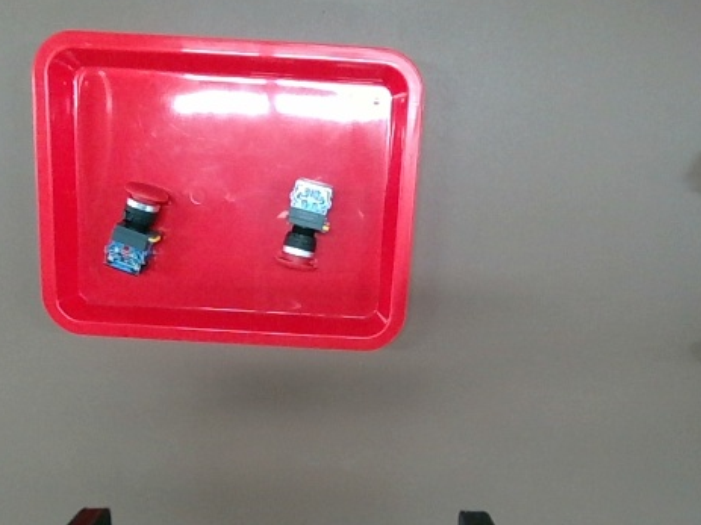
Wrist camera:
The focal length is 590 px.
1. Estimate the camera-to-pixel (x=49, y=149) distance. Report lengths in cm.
~49.9 centimetres
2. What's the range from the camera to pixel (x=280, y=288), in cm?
~55.4 centimetres
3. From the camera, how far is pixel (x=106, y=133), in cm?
~52.6 centimetres
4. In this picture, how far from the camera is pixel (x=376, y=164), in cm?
~54.2 centimetres
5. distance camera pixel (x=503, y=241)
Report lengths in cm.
~55.9 centimetres
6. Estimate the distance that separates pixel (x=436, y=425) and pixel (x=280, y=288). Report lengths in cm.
~20.8 centimetres
